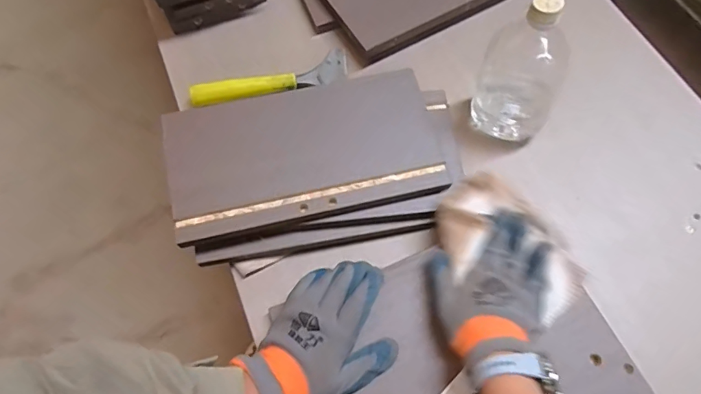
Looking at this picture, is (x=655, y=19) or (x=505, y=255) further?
(x=655, y=19)

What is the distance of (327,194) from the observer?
0.511 meters

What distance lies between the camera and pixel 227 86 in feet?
2.035

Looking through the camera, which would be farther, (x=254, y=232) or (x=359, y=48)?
(x=359, y=48)

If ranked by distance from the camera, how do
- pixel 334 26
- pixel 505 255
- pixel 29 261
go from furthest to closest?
1. pixel 29 261
2. pixel 334 26
3. pixel 505 255

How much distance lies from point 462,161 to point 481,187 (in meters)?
0.051

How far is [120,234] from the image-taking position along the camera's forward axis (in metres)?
1.530

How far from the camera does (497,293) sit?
1.439 ft

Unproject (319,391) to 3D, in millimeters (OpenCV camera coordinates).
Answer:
(-29, 178, 425)

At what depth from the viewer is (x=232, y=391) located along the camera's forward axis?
390mm

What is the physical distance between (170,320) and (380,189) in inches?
44.71

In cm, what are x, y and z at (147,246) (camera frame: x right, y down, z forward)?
(-67.8, 16.5, 154.8)

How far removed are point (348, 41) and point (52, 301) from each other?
1353 millimetres

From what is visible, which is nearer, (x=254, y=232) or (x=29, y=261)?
(x=254, y=232)

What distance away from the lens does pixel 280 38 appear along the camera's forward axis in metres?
0.703

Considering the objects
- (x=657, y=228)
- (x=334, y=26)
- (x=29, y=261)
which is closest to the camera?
(x=657, y=228)

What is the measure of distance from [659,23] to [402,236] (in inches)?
64.87

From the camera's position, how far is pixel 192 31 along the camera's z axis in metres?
0.699

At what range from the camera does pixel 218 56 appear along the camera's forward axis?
715 mm

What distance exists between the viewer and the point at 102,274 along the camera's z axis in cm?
150.3

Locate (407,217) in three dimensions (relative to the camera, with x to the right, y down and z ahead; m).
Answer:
(0.065, 0.023, 0.533)

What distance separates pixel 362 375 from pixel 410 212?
0.610ft

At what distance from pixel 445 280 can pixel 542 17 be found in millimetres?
269
